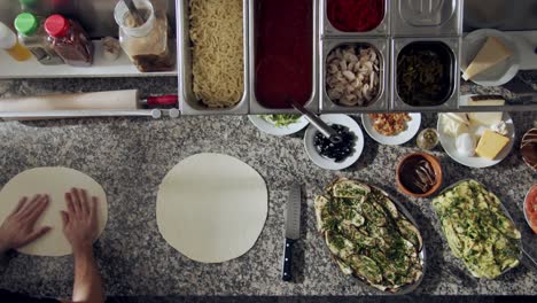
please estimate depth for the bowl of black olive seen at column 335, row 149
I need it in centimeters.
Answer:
Somewhere near 225.7 centimeters.
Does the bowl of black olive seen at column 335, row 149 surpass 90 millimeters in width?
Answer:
yep
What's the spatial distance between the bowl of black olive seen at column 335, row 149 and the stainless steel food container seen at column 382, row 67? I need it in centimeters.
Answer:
The distance is about 37.2 centimeters.
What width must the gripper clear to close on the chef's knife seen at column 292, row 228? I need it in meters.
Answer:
0.041 meters
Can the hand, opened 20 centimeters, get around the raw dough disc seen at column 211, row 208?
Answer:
nope
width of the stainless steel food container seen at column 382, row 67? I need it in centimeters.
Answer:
I'd say 18.4 centimeters.
